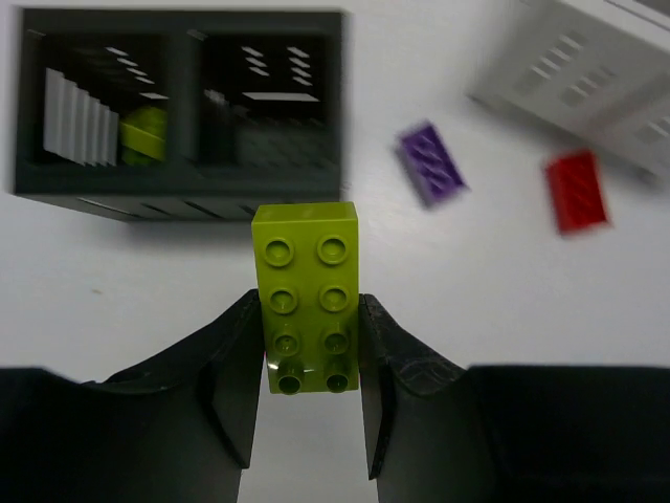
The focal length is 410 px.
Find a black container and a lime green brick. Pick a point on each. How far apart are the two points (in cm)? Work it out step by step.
Black container: pixel (157, 200), depth ≈ 25.2 cm
Lime green brick: pixel (307, 275), depth ≈ 12.8 cm
Offset across the image ≈ 10.6 cm
Depth offset = 25.2 − 12.8 = 12.4 cm
Distance = √(offset across the image² + depth offset²) = √(10.6² + 12.4²) = 16.3 cm
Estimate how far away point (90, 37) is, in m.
0.236
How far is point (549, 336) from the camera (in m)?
0.352
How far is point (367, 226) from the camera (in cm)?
35.7
